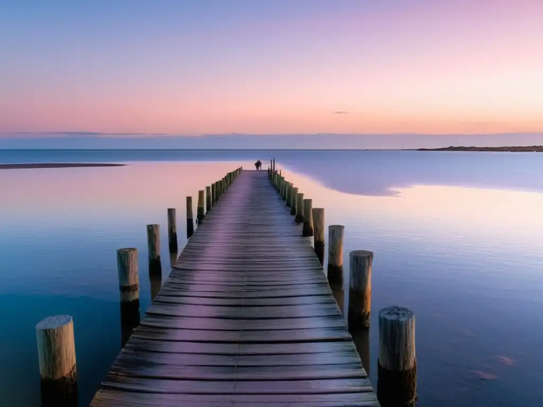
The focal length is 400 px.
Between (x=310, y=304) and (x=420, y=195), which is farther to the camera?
(x=420, y=195)

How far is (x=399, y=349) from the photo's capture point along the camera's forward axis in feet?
13.5

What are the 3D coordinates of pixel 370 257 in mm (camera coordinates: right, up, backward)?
(1520, -835, -6195)

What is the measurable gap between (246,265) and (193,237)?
321 cm

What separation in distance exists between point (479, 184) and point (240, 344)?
4212 centimetres

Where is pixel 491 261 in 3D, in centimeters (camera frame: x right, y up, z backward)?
(719, -190, -1316)

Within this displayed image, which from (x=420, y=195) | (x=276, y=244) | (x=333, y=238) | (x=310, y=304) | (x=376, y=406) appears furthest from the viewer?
(x=420, y=195)

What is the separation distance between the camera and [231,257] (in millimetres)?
8906

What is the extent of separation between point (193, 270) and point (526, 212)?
2199 centimetres

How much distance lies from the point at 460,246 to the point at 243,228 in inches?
337

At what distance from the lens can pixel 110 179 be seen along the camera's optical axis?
42375 millimetres

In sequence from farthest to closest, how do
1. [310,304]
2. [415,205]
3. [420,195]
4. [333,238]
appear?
[420,195] → [415,205] → [333,238] → [310,304]

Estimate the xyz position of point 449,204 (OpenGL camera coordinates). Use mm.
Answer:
(11596, -86, -26203)

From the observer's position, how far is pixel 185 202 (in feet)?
87.7

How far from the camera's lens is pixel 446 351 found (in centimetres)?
738

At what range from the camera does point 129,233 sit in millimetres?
17484

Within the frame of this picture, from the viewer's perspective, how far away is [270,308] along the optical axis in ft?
20.2

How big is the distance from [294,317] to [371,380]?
1986mm

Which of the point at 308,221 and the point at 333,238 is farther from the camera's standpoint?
the point at 308,221

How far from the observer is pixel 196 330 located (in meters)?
5.36

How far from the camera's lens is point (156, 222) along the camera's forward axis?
20188 mm

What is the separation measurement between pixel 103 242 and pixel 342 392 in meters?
13.6

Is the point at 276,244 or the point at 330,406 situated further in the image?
the point at 276,244
